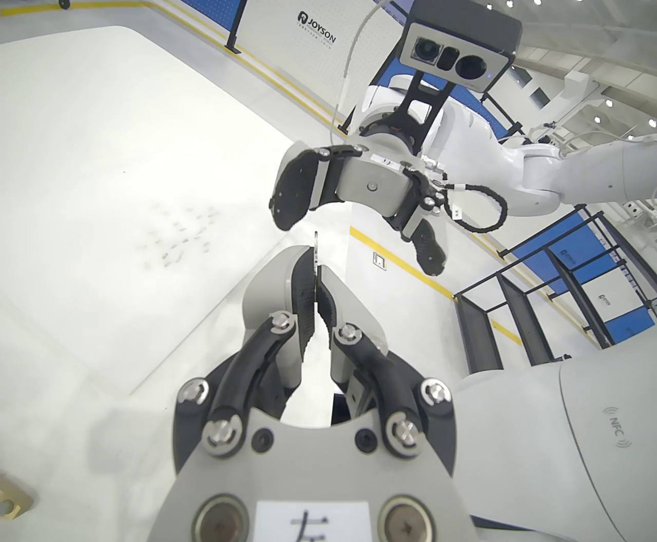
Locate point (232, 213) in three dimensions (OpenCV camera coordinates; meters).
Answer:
(-0.121, -0.081, 0.338)

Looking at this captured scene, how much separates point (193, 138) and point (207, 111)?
0.10 metres

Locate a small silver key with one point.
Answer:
(315, 246)

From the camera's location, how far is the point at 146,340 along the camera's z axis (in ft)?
0.68

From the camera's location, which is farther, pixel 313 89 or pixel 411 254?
pixel 313 89

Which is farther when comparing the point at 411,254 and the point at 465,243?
the point at 465,243

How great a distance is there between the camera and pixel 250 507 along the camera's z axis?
0.157 ft

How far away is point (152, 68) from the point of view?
1.319 ft

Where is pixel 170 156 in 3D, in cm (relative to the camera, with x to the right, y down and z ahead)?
(-20.2, -15.6, 32.5)

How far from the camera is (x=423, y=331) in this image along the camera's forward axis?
5.614 ft

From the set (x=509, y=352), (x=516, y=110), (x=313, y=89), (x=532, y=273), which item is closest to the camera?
(x=509, y=352)

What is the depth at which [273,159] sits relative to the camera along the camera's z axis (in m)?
0.47

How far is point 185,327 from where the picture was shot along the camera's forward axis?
0.23 meters

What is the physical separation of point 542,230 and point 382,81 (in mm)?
2848

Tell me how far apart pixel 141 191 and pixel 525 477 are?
1.836 feet

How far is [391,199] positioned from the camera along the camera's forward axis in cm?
20.2

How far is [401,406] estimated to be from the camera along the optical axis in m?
0.07

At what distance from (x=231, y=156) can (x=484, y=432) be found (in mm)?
563
